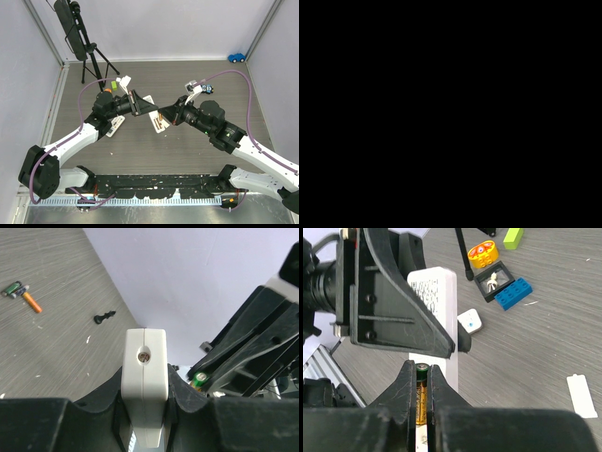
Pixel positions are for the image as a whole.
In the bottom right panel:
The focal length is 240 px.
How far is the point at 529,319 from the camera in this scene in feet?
1.504

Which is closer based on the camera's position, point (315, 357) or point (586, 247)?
point (586, 247)

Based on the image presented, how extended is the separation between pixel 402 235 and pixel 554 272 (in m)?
0.357

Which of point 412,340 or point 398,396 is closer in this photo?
point 398,396

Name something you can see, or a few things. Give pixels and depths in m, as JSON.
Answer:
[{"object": "black tray", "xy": [506, 272], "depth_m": 0.515}]

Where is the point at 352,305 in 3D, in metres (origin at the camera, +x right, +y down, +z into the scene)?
(-0.081, -0.028, 0.188)

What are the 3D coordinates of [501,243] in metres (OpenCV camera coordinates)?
(0.113, -0.227, 0.577)

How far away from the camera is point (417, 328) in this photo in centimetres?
17.7

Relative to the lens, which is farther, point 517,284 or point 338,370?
point 338,370

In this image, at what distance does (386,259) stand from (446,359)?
88mm

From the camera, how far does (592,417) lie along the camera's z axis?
0.349m

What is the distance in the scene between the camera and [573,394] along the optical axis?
0.371 metres

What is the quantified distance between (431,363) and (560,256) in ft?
1.383

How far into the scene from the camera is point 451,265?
2.046 ft

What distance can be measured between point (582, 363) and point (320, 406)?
0.460m

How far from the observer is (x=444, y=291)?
0.173m

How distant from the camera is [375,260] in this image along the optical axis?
6.85 inches

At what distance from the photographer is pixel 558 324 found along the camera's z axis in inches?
16.94
